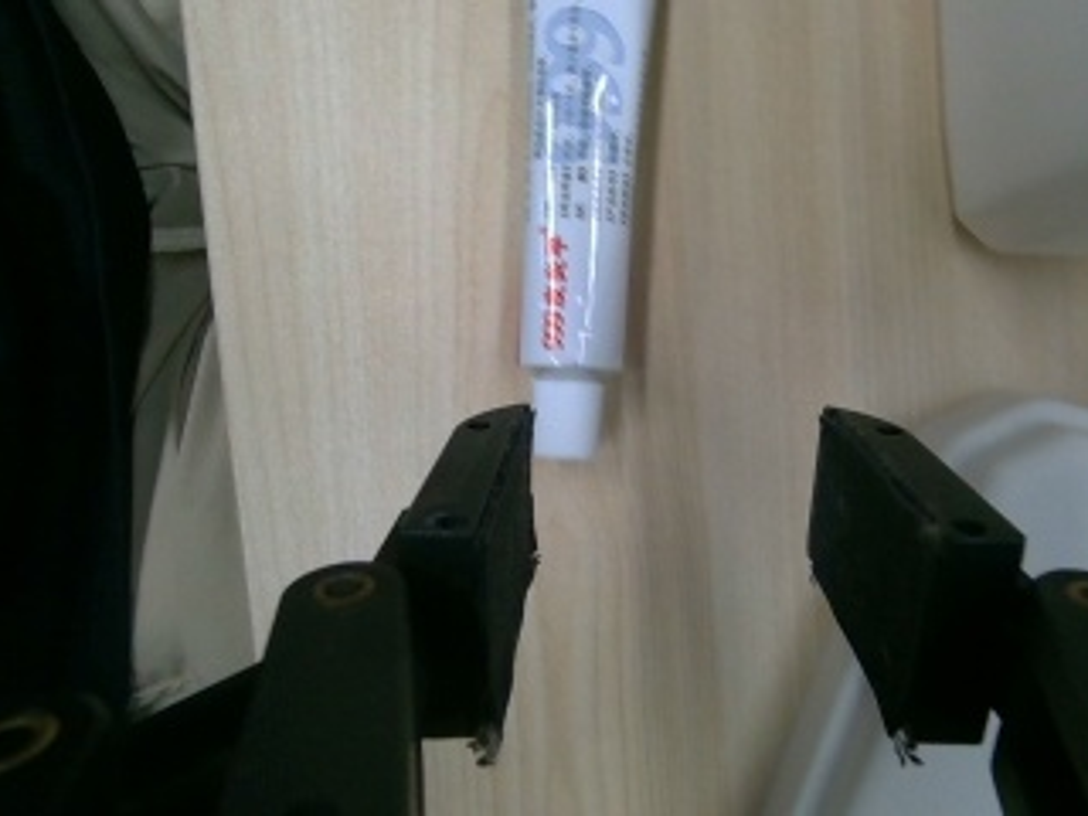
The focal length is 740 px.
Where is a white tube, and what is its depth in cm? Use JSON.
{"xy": [589, 35], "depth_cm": 14.5}
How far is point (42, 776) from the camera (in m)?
0.049
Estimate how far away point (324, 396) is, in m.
0.168
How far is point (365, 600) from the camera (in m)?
0.065
